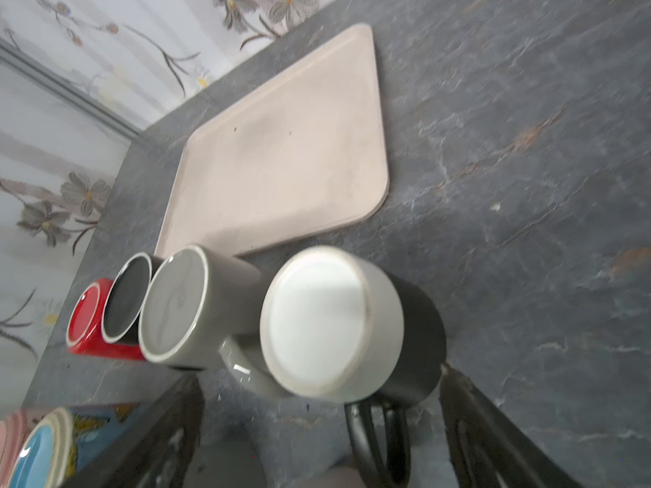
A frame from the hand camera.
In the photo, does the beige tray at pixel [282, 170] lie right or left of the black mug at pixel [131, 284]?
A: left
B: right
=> B
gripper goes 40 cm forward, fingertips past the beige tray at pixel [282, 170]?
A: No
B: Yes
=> B
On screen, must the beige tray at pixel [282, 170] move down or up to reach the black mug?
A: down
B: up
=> A
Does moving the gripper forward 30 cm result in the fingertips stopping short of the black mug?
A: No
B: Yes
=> A
